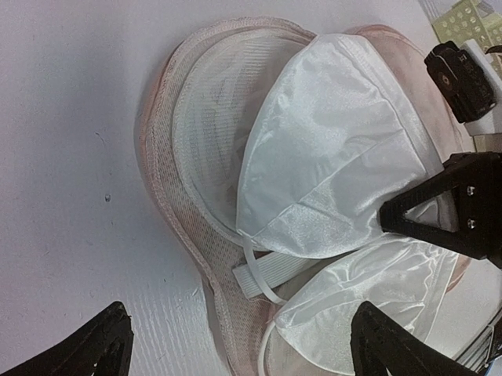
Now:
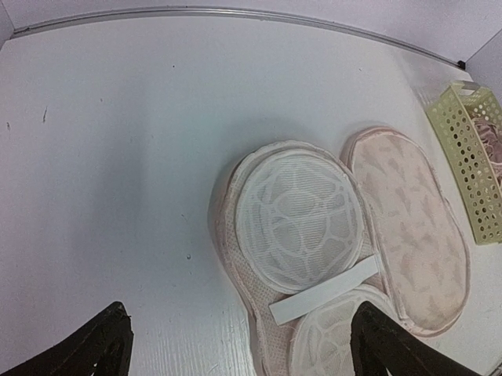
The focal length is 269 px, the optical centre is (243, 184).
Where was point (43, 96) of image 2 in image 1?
out of view
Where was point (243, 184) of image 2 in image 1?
[186, 76]
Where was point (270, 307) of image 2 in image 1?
[234, 272]
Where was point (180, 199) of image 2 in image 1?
[94, 109]
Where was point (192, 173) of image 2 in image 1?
[113, 70]
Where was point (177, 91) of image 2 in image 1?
out of view
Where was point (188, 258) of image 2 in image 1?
[107, 199]
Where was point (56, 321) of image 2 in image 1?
out of view
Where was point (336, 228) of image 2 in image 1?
hidden
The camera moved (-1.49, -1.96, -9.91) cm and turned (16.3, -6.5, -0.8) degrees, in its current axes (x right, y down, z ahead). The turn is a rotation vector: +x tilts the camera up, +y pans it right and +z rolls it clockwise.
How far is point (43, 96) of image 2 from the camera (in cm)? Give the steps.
In image 1: out of view, so can't triangulate
Depth ≈ 28.1 cm
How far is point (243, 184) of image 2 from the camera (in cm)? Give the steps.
In image 1: (186, 76)
Lens distortion: too large to triangulate
Depth ≈ 25.9 cm
